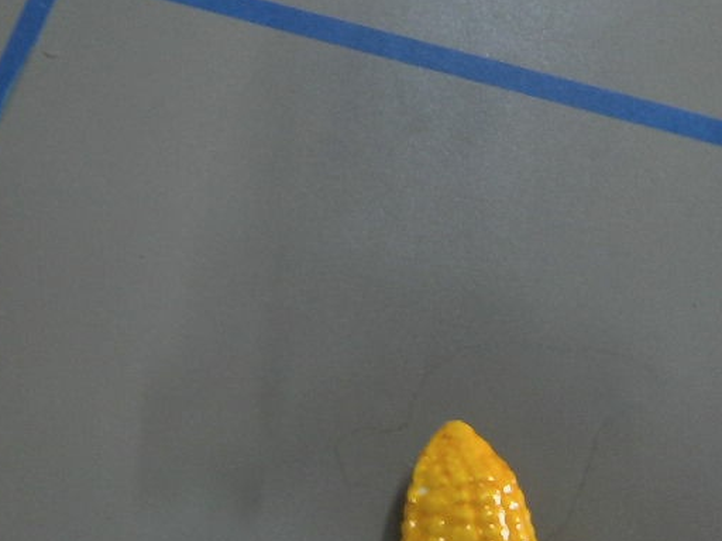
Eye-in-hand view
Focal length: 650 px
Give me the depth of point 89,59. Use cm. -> The camera is 23.7 centimeters from point 89,59.
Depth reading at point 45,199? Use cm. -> It's 22.7 centimeters away.
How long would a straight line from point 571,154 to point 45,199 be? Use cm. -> About 18.7 centimeters, straight-line.
